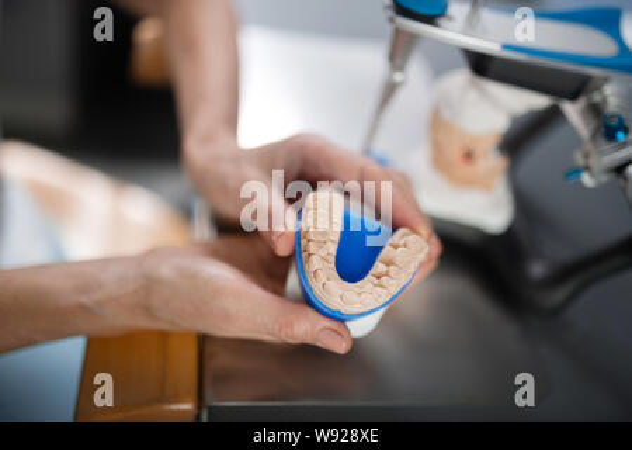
How wide must the gripper open to fit around the dental cast model at (351, 260) in cm? Roughly is fine. Return JSON. Answer: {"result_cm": 6}
Let me know the depth of the dental cast model at (351, 260). (Unit: cm) Roughly is fine. Return JSON. Answer: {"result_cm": 45}
